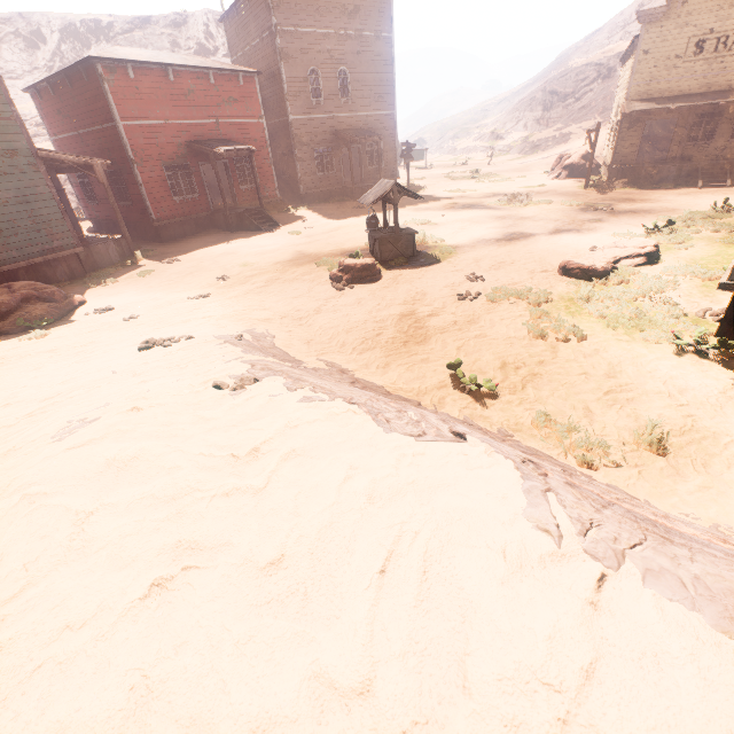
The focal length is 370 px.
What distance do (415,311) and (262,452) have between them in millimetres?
7375

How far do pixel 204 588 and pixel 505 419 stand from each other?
15.5 ft

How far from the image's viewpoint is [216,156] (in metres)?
17.1

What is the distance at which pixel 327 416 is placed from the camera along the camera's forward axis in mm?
2033

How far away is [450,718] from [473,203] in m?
22.9

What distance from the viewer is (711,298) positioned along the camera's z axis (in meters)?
7.85

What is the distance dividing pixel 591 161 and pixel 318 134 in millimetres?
16409

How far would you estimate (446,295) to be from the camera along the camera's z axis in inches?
365

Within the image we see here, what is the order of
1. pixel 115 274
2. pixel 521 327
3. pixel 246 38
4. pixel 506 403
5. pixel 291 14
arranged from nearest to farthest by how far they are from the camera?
pixel 506 403 < pixel 521 327 < pixel 115 274 < pixel 291 14 < pixel 246 38

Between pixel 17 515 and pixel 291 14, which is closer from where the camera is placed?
pixel 17 515

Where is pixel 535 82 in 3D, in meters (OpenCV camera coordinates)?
(29.73, -50.43, 64.94)

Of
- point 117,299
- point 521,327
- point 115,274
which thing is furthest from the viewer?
point 115,274

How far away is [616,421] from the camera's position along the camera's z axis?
4.89 metres

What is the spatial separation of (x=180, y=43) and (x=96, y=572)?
71547mm

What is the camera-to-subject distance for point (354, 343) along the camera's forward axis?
743 centimetres

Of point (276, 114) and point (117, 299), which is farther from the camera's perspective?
point (276, 114)

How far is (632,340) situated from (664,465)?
3.21 m

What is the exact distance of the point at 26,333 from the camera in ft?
29.7

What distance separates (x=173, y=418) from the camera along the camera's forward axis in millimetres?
1916

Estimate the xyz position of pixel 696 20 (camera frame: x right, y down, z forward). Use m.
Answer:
(16.76, -17.64, 18.66)

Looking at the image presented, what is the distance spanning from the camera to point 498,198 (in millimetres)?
21484

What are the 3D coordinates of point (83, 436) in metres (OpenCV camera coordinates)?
(-1.40, 0.34, 1.80)

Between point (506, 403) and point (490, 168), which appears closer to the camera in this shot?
point (506, 403)
